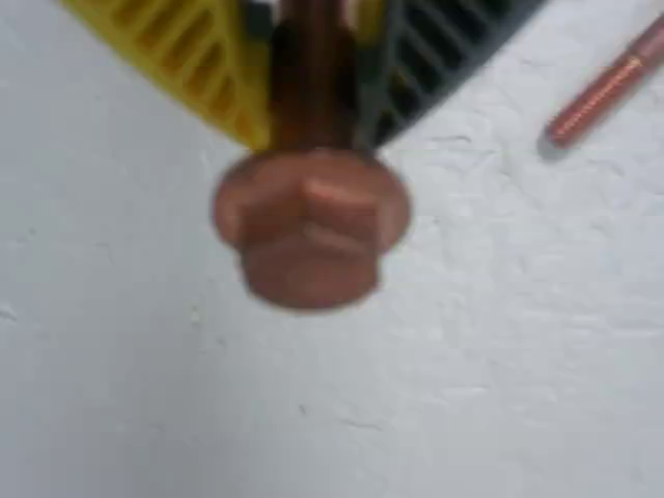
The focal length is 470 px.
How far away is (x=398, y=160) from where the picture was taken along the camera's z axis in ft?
0.955

